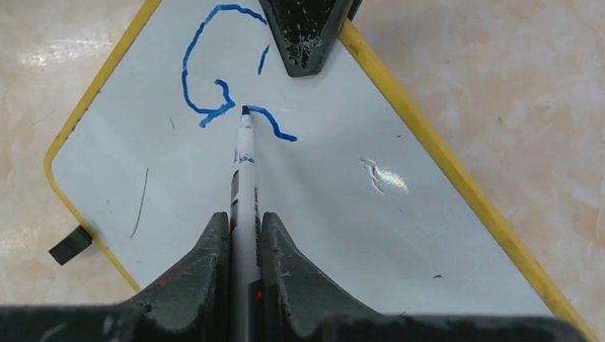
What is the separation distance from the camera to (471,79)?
36.4 cm

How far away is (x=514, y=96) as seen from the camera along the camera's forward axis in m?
0.37

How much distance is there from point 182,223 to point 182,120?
0.195 ft

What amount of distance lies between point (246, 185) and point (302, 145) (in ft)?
0.12

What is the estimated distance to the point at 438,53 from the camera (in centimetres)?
35.9

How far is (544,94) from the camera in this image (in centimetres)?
37.7

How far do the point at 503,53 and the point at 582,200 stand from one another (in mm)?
137

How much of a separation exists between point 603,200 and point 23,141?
1.486ft

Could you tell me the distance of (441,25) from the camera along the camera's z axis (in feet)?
1.19

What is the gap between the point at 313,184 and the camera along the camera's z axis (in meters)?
0.18

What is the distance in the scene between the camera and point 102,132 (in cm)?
22.2

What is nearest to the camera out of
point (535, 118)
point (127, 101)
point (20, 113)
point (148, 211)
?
point (127, 101)

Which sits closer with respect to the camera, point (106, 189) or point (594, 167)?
point (106, 189)

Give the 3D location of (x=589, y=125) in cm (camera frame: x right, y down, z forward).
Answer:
(23.7, -3.8, 38.4)

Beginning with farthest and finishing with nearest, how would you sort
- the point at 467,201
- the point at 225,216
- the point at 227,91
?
the point at 227,91 → the point at 467,201 → the point at 225,216

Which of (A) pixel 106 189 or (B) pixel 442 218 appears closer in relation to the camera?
(B) pixel 442 218

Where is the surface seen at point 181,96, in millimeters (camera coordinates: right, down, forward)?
(-54, -33, 191)

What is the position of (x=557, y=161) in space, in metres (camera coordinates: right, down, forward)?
(0.207, -0.008, 0.375)

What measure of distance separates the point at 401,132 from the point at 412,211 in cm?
3.2

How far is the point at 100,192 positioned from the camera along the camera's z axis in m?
0.24

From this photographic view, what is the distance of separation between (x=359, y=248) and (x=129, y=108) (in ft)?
0.42

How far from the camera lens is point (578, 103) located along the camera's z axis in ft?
1.26

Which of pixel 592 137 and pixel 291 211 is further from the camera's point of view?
pixel 592 137
